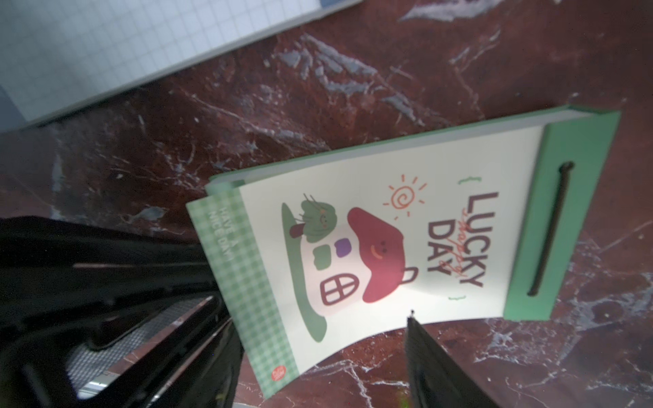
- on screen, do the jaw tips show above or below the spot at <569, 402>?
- above
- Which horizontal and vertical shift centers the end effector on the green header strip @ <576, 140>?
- 0.083 m to the right, 0.071 m up
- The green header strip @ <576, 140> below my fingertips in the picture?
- no
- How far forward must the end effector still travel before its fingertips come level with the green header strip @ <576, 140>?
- approximately 0.013 m
